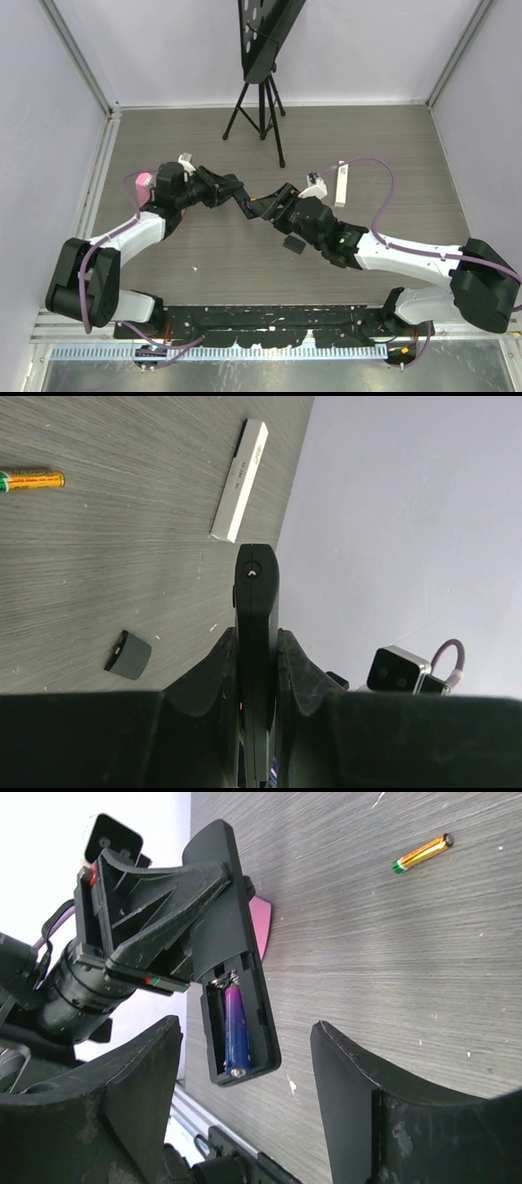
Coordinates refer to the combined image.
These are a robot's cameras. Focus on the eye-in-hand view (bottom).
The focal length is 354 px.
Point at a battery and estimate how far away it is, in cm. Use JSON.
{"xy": [235, 1028], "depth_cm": 15.5}
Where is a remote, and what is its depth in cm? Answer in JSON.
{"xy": [231, 947], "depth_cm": 17.2}
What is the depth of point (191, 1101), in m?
0.63
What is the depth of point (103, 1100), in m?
0.07
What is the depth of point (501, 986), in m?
0.21
